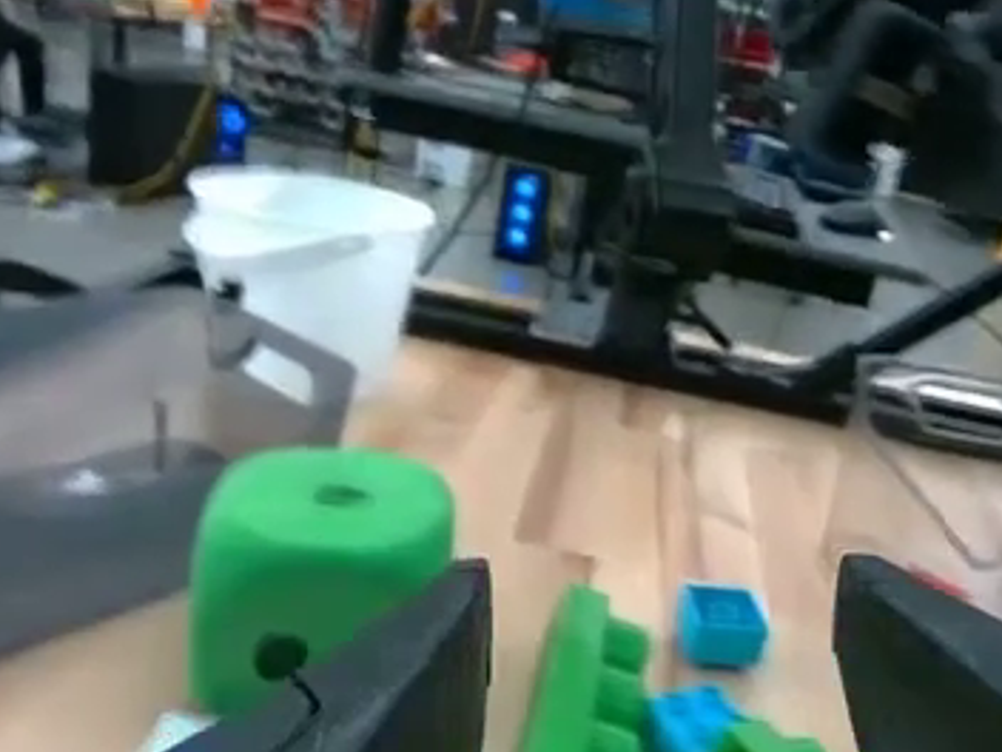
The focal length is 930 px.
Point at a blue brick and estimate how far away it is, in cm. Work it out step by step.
Location: (724, 628)
Opposite edges: (678, 625), (767, 625)
Span in pixels = 767 - 678 = 89 px
Actual span ≈ 3.7 cm
Distance from the camera = focal length * actual span / span in pixels = 930 * 3.7 / 89 = 38.7 cm
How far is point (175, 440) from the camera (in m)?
0.48
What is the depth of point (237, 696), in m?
0.29
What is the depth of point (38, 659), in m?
0.32
